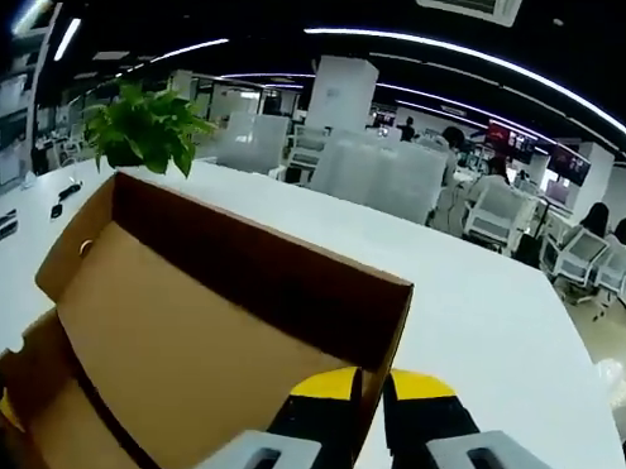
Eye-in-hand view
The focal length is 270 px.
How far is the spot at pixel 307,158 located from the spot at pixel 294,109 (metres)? Best guess: 2.498 m.
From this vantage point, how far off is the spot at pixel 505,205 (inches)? The depth is 74.4 in.
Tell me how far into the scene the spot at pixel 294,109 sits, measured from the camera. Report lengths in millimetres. About 5024 mm.
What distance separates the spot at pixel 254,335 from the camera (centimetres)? It's about 16.6 cm away.
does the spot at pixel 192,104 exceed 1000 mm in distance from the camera No
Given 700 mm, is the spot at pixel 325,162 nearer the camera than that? No
